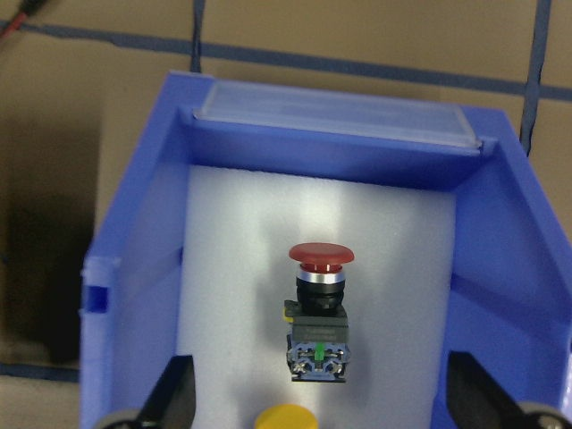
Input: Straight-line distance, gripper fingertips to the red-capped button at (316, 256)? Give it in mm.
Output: 83 mm.
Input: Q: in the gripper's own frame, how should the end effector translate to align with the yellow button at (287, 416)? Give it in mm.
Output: Left by 12 mm, down by 80 mm.
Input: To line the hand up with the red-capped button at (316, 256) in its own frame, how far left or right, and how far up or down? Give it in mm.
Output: Right by 4 mm, up by 25 mm.
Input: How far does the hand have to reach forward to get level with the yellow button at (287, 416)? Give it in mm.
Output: 93 mm.
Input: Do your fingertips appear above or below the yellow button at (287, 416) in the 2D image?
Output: Above.
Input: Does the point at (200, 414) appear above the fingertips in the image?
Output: No.
